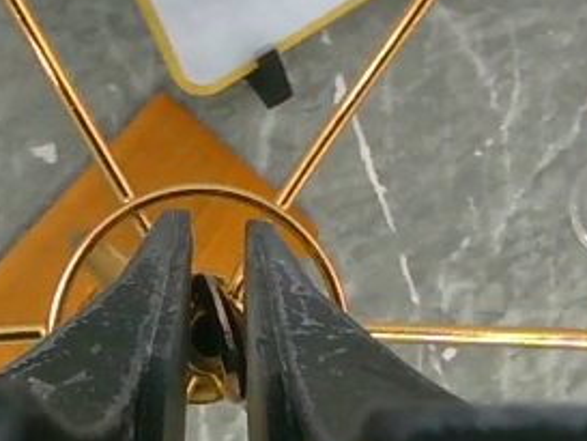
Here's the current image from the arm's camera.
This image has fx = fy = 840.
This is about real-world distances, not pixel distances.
Going straight from the spot at pixel x=420, y=125 to the spot at pixel x=304, y=115 covers three inches.
Looking through the camera, the spot at pixel x=211, y=166 is about nineteen inches away.
Going straight from the spot at pixel x=355, y=7 to the spot at pixel x=321, y=78 covers two inches.
The estimated depth of the spot at pixel x=355, y=7 from the camera is twenty inches.
From where the picture was taken, the spot at pixel x=420, y=242 is about twenty inches away.
The distance separating the spot at pixel x=420, y=242 and the spot at pixel x=211, y=166 is roughly five inches.
From where the picture was taken, the spot at pixel x=304, y=115 is about twenty inches away.
The spot at pixel x=11, y=93 is at a depth of eighteen inches.
